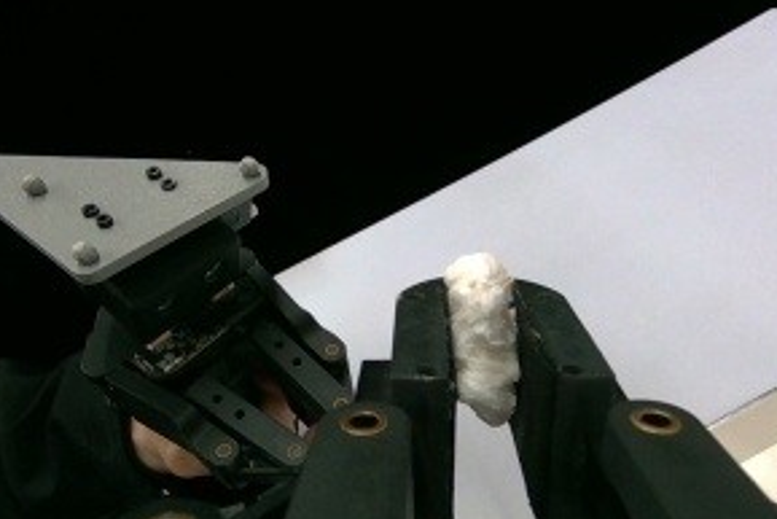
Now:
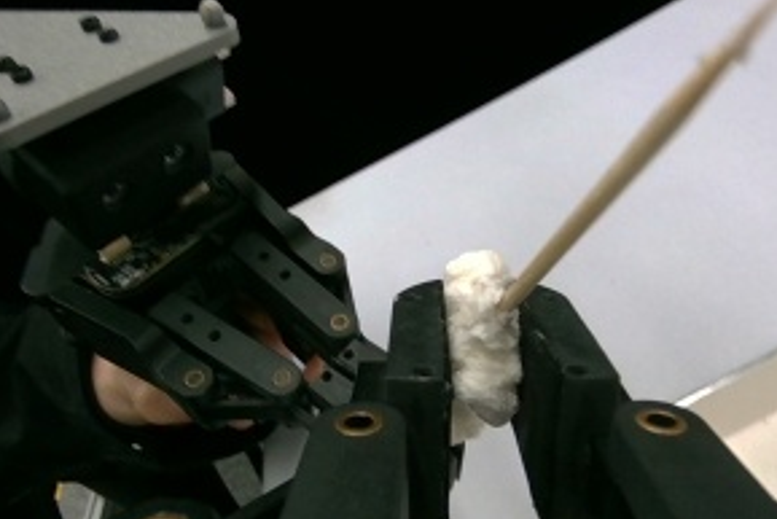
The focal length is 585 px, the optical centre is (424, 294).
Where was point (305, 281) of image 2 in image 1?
[313, 367]
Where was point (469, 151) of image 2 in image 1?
[454, 219]
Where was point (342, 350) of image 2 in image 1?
hidden
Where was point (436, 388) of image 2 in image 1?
on the gripper
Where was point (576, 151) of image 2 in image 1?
[551, 223]
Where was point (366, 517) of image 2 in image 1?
on the gripper
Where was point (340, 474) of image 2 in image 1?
on the gripper
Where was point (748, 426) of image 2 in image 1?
hidden
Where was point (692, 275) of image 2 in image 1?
[653, 344]
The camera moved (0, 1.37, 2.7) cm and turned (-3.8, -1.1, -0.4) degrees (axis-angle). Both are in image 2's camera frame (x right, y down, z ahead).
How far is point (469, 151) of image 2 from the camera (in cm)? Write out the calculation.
Match in image 1: (454, 219)
Lens distortion: small
Corrected for the turn = (454, 219) rotated by (3.8, 1.1, 0.4) degrees = (466, 179)
Disparity in y = 179 - 151 = 28 px
Pixels from centre = 179 - 294 = -115 px
Depth = (focal length · move down - pixels from centre · move ahead) / disparity = (585 · 1.37 - (-115) · 2.7) / 28 = (801.45 - (-310.5)) / 28 = 1111.95 / 28 = 39.7 cm
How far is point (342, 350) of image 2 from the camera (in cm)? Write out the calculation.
Match in image 1: hidden, so can't triangulate
Estimated depth ≈ 16.3 cm
